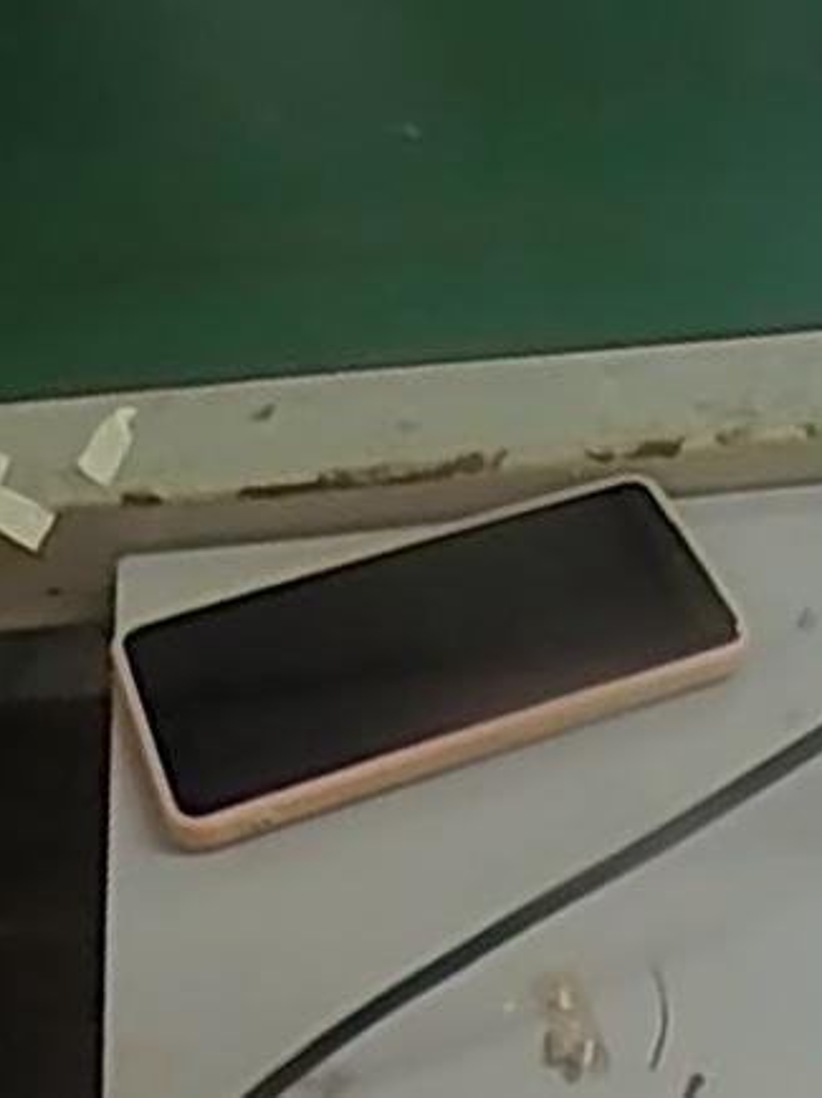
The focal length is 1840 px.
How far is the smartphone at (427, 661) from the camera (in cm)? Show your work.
Edge pixels: (138, 760), (712, 570)
Physical span across the line of sight: about 16.4 cm
Span in the image = sqrt((712 - 138)^2 + (760 - 570)^2) = 605 px
Depth = focal length * physical span / span in the image = 1840 * 16.4 / 605 = 49.9 cm
